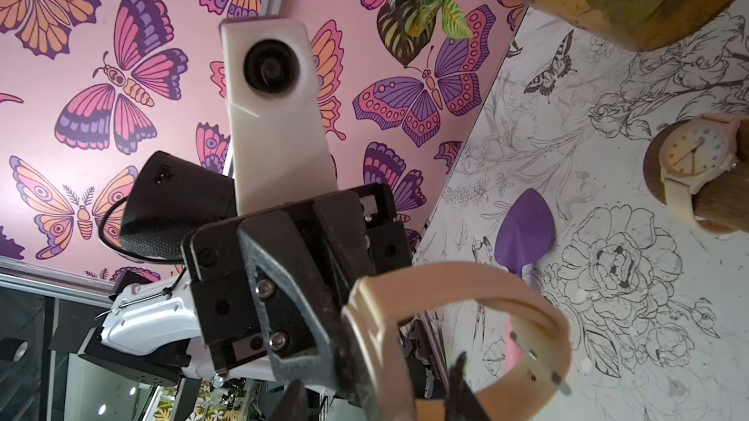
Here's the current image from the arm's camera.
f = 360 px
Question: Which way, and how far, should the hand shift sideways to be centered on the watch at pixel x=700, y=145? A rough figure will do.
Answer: I'd say 17 centimeters to the right.

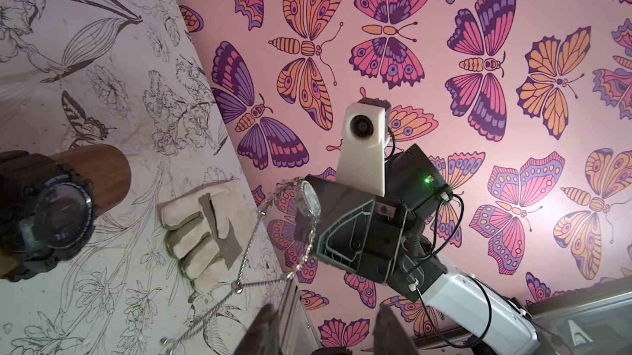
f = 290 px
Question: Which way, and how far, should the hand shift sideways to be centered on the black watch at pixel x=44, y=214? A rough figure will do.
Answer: I'd say 16 centimeters to the left.

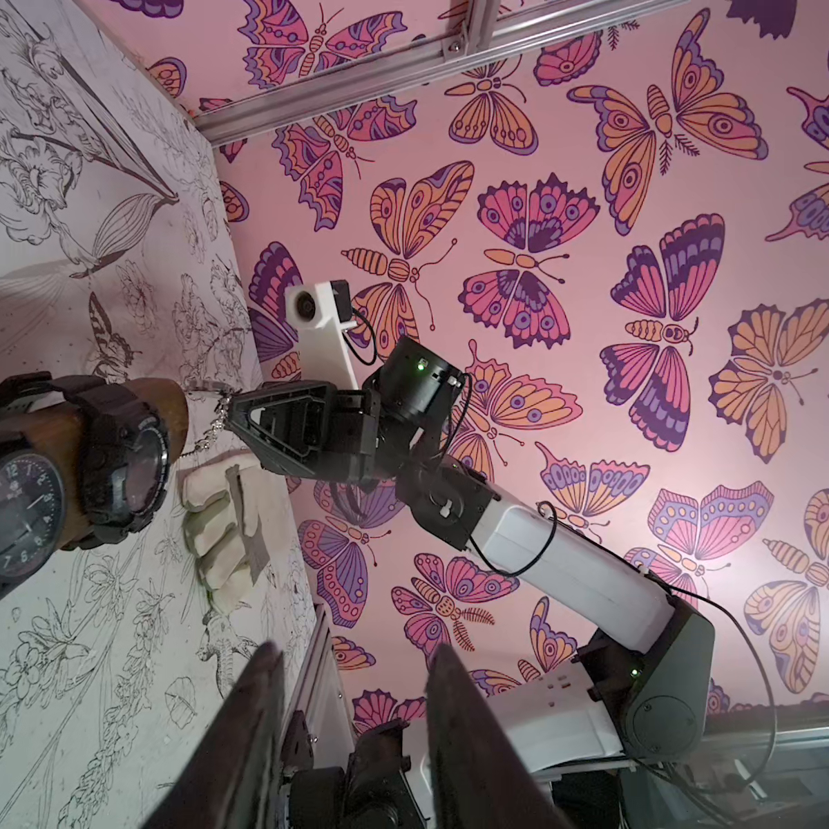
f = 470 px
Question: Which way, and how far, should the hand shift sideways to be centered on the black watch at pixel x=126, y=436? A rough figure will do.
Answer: I'd say 10 centimeters to the left.

